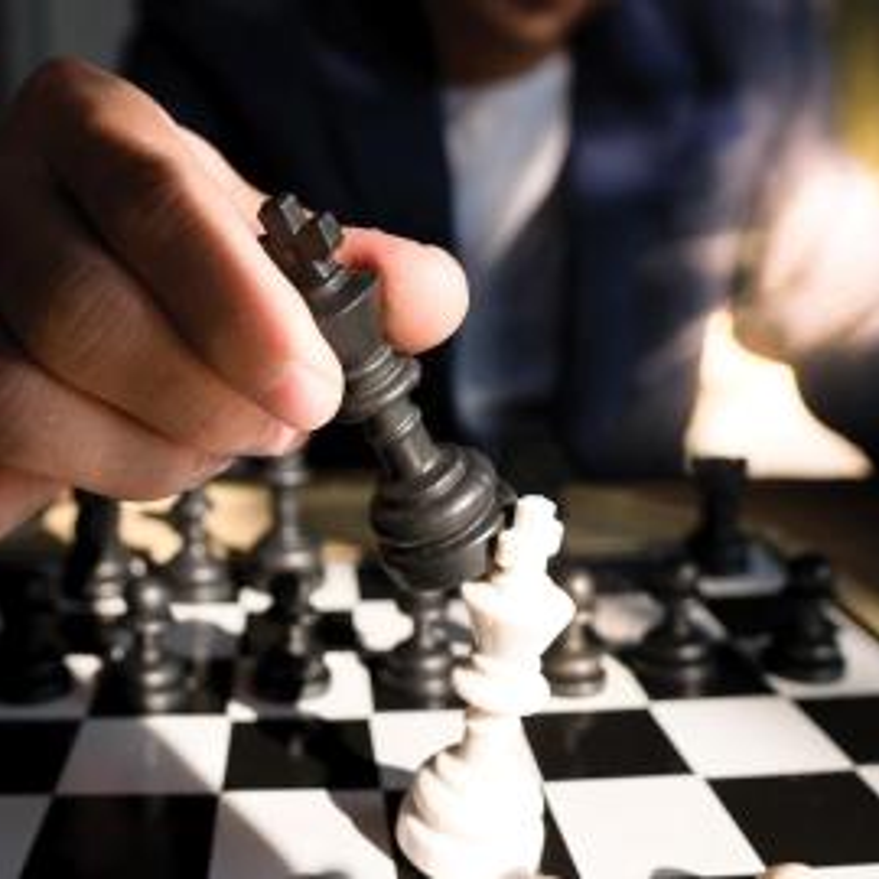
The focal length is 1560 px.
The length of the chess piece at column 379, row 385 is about 3 inches.
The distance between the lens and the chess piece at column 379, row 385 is 10 inches.
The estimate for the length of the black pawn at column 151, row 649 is 1 inch.
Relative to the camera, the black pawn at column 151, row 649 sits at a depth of 12 inches.
